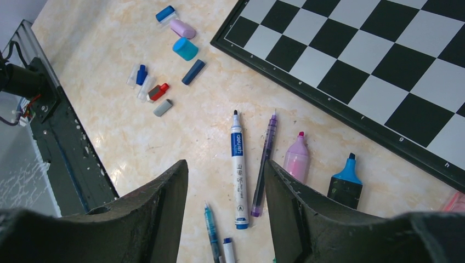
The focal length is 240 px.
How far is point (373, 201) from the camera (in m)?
0.219
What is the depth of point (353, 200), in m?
0.214
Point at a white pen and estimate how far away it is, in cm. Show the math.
Pixel: (237, 165)
Opposite edges: (236, 110), (242, 229)
Size in pixels = sqrt((242 - 236)**2 + (229 - 110)**2) = 119 px
Physical size ~ 13.8 cm
Distance from the camera = focal length * physical size / size in pixels = 240 * 13.8 / 119 = 27.8 cm
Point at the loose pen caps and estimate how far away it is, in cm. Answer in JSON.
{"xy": [159, 91], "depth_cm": 35.9}
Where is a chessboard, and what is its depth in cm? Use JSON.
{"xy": [384, 66], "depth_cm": 21.8}
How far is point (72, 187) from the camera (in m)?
0.415
